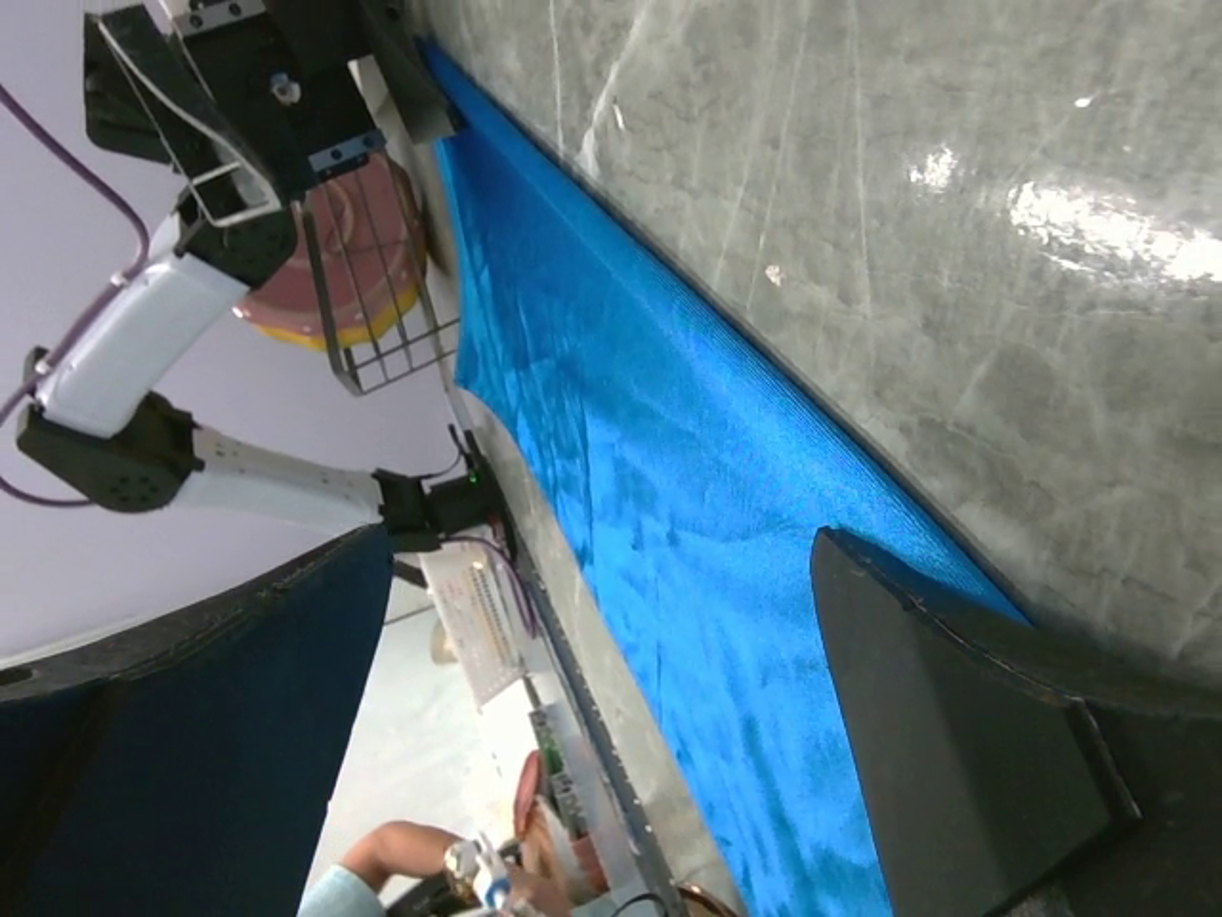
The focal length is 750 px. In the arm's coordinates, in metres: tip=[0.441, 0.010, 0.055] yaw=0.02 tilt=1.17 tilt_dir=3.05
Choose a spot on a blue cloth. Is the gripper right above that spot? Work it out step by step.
Blue cloth: at (690, 469)
Spot straight below the gripper: (780, 487)
Error right in the image ≈ -0.041 m
Error up in the image ≈ -0.032 m, ignoring height (the point only appears above the landing spot because of the viewpoint)
Image right, in the arm's axes = (cos(yaw), sin(yaw)) = (cos(0.02), sin(0.02)) = (1.000, 0.020)
Image up, in the arm's axes = (-sin(yaw), cos(yaw)) = (-0.020, 1.000)
Move = error right × image right + error up × image up = -0.041 × (1.000, 0.020) + (-0.032) × (-0.020, 1.000) = (-0.040, -0.033) m
New position = tip + move = (0.441, 0.010) + (-0.040, -0.033) = (0.401, -0.023) m
Distance to move = √((-0.040)² + (-0.033)²) = 0.052 m
Lined up (within 0.02 m)? 0.052 ≥ 0.02, so no
